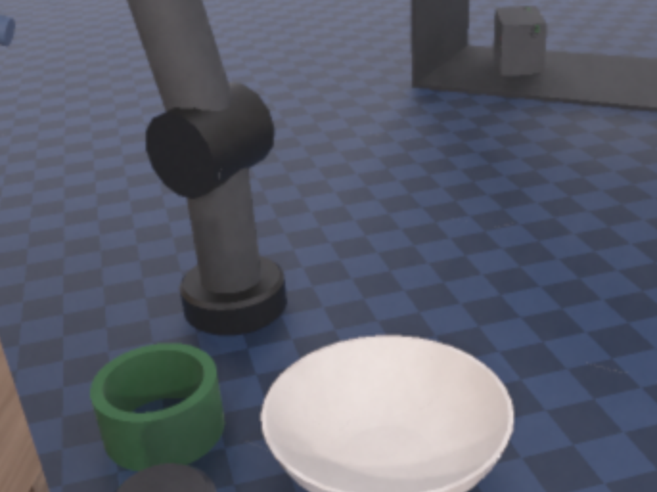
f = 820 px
<question>How far is pixel (248, 217) from where the picture was taken? (in inches)</question>
<answer>Maybe 28.1 inches.</answer>
<question>How far away from the viewer does pixel (50, 439) sit? (in inches)</question>
<answer>It's roughly 24.7 inches from the lens.</answer>
<question>How far away from the viewer does pixel (341, 437) sit? (in inches)</question>
<answer>I'd say 23.8 inches.</answer>
